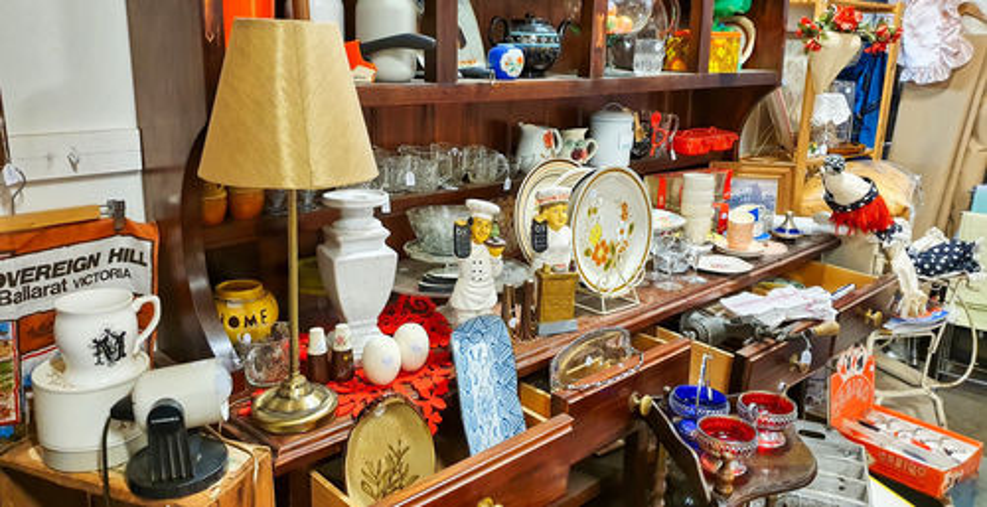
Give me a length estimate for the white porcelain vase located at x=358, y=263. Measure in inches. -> approx. 10.3 in
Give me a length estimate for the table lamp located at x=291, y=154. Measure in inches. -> approx. 20.4 in
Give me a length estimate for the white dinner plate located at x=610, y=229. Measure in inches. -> approx. 9.4 in
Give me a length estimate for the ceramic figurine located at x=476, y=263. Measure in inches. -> approx. 7.6 in
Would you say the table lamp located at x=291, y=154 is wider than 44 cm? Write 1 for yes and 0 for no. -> 0
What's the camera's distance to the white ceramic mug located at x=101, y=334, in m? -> approx. 1.415 m
